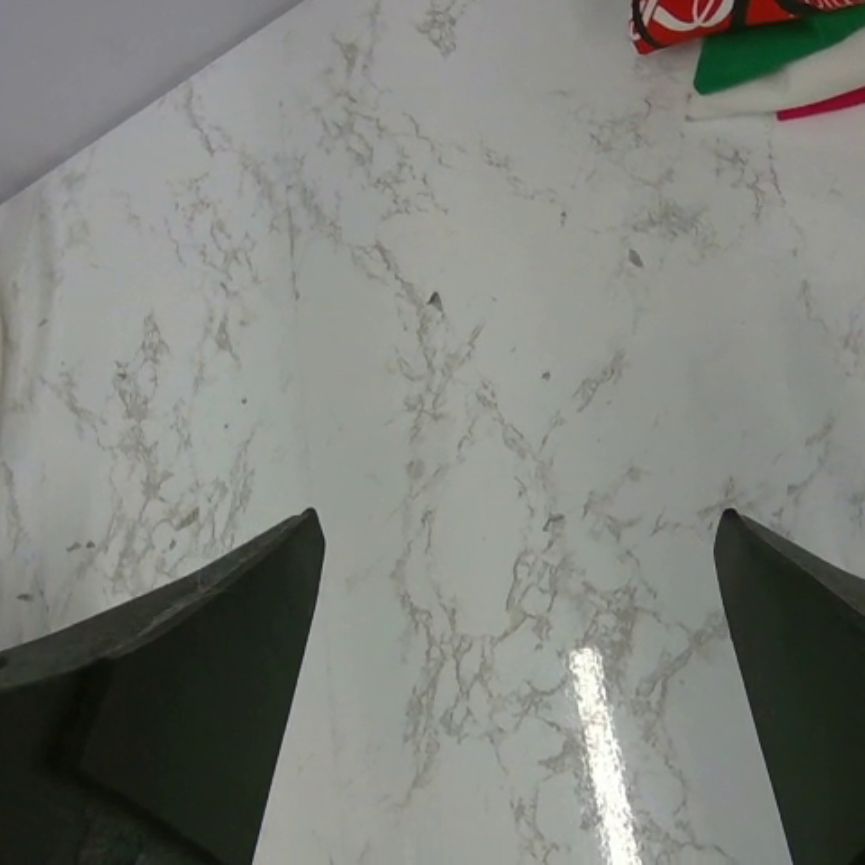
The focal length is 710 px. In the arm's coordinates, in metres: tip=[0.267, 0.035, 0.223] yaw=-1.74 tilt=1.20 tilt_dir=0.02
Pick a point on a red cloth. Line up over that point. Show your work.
Red cloth: at (658, 35)
Going straight down, the gripper lands at: (719, 590)
Gap right in the image ~ 0.003 m
Gap up in the image ~ 0.287 m
Image right, in the arm's axes = (cos(yaw), sin(yaw)) = (cos(-1.74), sin(-1.74)) = (-0.168, -0.986)
Image up, in the arm's axes = (-sin(yaw), cos(yaw)) = (0.986, -0.168)
Move = gap right * image right + gap up * image up = 0.003 * (-0.168, -0.986) + 0.287 * (0.986, -0.168) = (0.282, -0.051) m
New position = tip + move = (0.267, 0.035) + (0.282, -0.051) = (0.549, -0.016) m
Length of the move = sqrt(0.282**2 + (-0.051)**2) = 0.287 m
Lined up before moving (within 0.02 m)? 0.287 >= 0.02, so no
